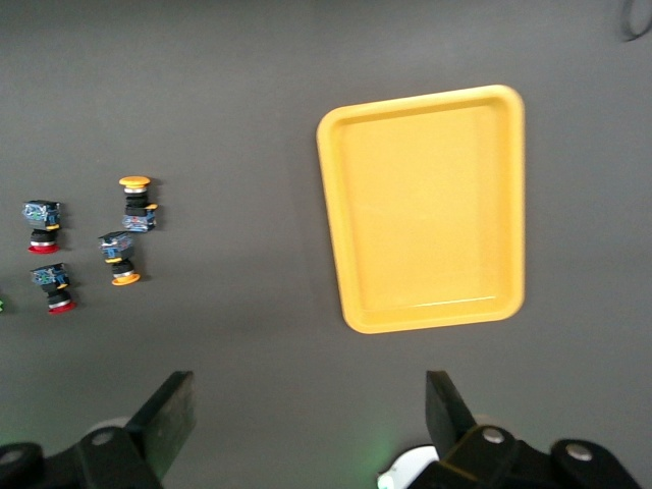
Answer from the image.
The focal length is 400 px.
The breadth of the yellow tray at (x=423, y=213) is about 27.3cm.
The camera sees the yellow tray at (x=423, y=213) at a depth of 57.9cm.
